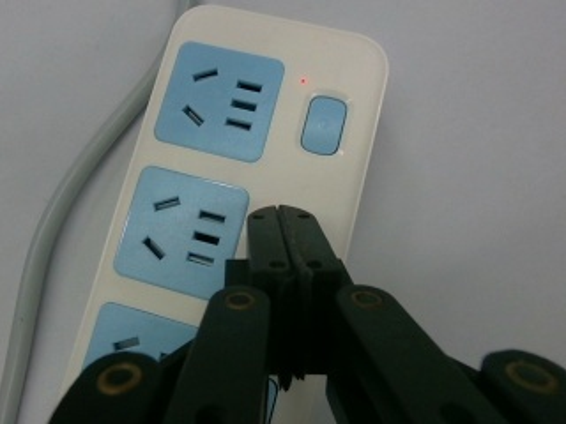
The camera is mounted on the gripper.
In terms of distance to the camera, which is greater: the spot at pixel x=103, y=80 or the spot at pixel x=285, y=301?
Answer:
the spot at pixel x=103, y=80
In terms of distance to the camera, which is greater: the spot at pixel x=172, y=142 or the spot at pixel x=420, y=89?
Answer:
the spot at pixel x=420, y=89
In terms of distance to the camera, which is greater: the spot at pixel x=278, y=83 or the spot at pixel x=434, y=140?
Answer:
the spot at pixel x=434, y=140
